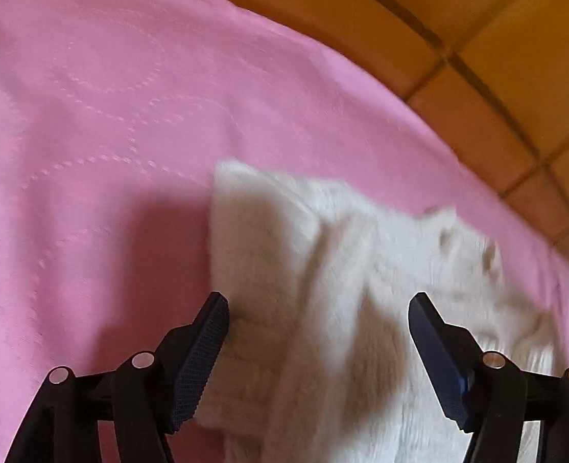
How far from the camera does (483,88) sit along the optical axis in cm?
43.5

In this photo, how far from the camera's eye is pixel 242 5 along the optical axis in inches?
14.08

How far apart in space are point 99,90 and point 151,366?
20.1 centimetres

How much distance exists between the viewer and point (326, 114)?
0.311 m

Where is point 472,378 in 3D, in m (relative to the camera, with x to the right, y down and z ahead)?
(0.048, 0.040, 0.066)

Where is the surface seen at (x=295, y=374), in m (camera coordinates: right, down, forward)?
(0.004, 0.067, 0.137)

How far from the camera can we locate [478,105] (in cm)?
46.6

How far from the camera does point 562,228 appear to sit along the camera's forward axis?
71.2 cm

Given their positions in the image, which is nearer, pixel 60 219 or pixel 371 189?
pixel 60 219

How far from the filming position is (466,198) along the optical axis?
421 mm

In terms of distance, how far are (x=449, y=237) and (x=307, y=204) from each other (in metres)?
0.175

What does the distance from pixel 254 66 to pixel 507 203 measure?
0.714 m

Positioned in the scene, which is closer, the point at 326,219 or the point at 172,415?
the point at 172,415

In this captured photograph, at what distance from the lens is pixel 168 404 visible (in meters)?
0.067

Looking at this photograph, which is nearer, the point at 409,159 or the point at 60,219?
the point at 60,219

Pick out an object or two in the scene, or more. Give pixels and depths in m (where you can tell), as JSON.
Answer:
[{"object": "small white knitted sweater", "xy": [351, 312]}, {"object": "pink bedspread", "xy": [65, 123], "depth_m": 0.159}]

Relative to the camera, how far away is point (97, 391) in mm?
69

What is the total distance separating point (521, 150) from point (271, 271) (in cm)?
66.5
